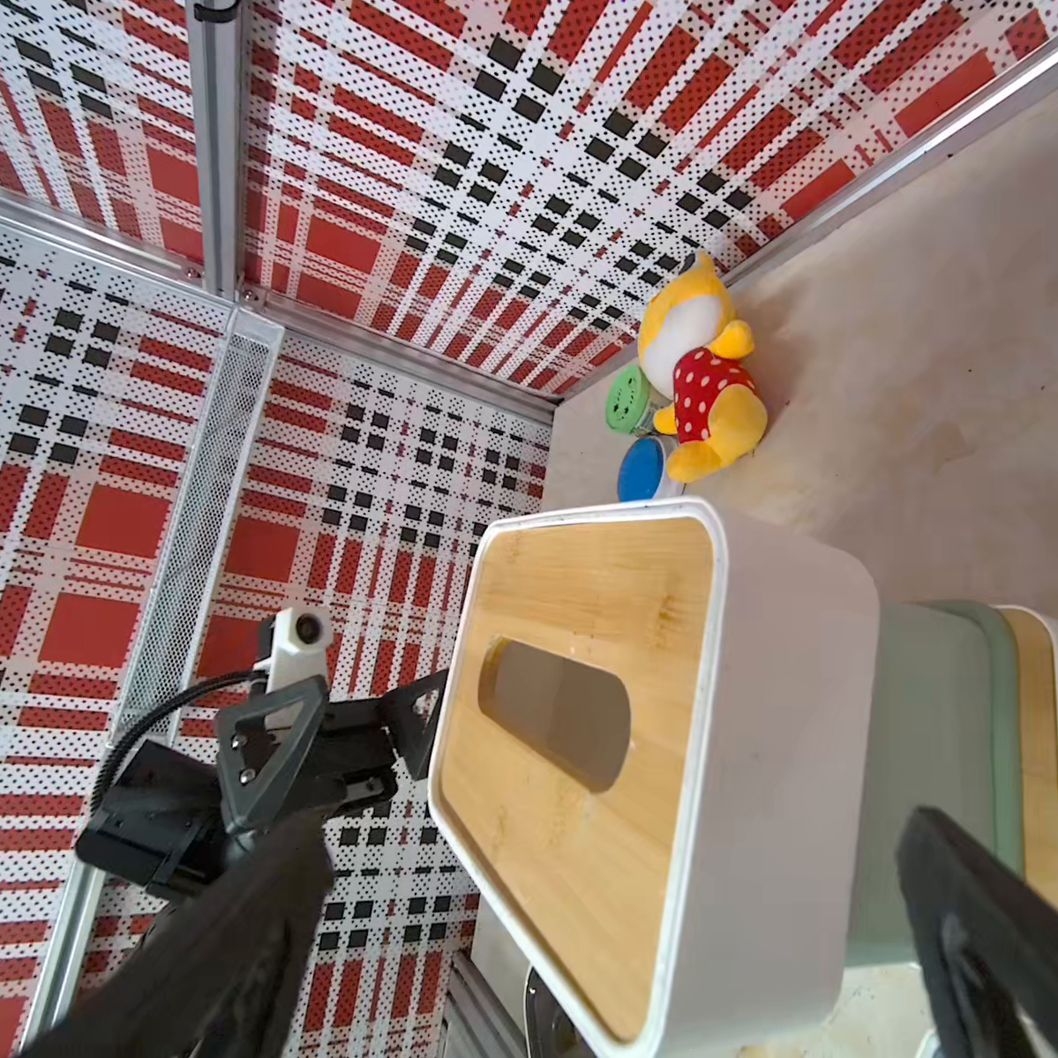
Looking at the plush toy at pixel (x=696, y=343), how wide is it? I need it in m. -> 0.096 m
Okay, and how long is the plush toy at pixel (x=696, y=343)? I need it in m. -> 0.164 m
